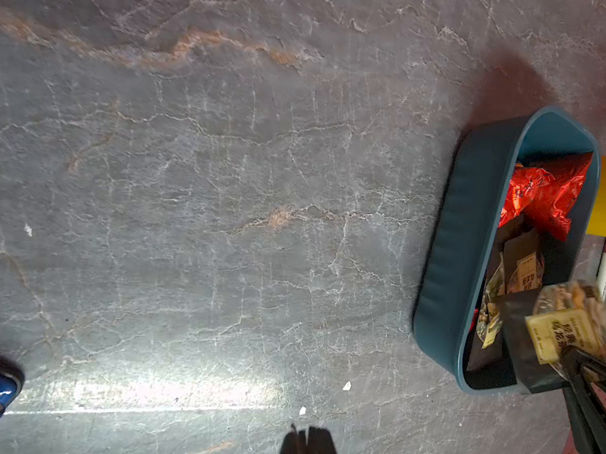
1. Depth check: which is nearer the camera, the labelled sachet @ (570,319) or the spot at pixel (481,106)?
The labelled sachet @ (570,319).
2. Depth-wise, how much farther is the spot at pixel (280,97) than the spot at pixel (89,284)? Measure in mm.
40 mm.
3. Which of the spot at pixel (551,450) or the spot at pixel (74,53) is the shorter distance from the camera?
The spot at pixel (74,53).
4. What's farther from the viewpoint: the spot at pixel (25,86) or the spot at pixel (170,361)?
The spot at pixel (170,361).
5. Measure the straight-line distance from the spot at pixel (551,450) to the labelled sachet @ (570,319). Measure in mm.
495 mm.
